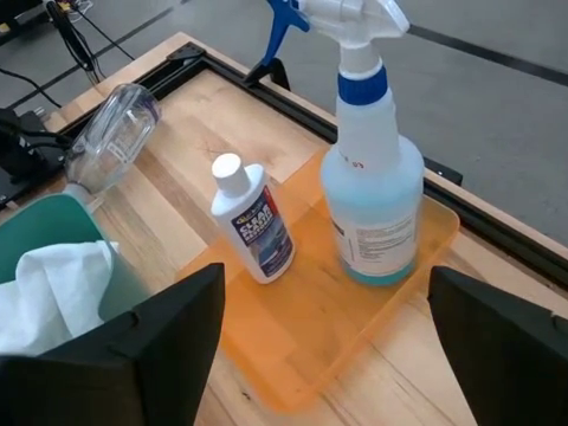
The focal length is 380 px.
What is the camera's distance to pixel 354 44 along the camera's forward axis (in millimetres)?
226

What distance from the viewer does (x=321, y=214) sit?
0.494 meters

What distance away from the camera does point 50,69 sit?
281.2 cm

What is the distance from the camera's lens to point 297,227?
0.491 metres

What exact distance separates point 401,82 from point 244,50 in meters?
1.029

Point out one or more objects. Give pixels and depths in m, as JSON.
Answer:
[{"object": "orange tray", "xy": [388, 309], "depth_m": 0.385}, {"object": "small white bottle", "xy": [251, 219], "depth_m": 0.361}]

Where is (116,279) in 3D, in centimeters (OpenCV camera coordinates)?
(-17.1, 6.8, 39.3)

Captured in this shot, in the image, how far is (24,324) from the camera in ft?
1.346

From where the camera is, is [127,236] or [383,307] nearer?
[383,307]

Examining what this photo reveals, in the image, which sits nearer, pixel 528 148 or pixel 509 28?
pixel 528 148

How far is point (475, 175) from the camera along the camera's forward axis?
4.937ft

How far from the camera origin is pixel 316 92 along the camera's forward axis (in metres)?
2.010

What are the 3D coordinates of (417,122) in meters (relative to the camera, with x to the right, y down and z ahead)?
(0.614, -0.417, 1.751)

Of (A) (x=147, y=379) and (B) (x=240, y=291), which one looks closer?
(A) (x=147, y=379)

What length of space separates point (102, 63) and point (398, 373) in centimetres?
301.0

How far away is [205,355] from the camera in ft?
0.295

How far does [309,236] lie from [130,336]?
16.49 inches

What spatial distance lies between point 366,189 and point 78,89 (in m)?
2.832
